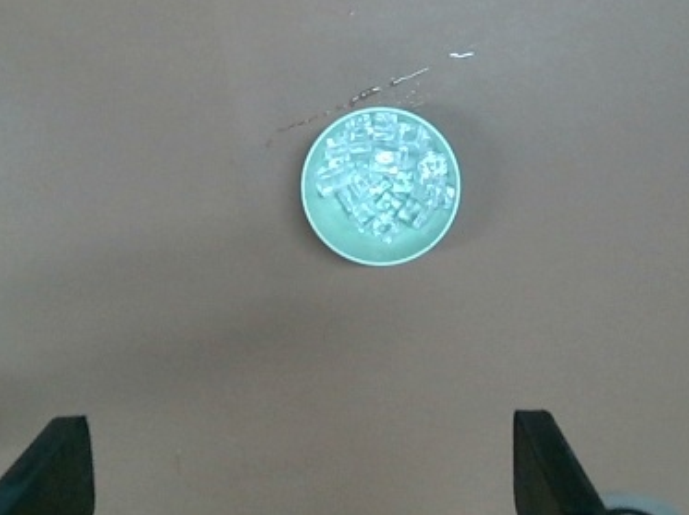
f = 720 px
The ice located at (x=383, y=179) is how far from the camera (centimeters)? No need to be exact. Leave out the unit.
62
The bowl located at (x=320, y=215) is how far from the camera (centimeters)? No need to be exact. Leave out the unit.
62
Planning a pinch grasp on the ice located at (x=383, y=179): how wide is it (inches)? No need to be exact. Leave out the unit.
4
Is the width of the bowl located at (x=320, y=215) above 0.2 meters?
no
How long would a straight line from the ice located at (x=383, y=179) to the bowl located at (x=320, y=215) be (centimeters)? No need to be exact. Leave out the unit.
6
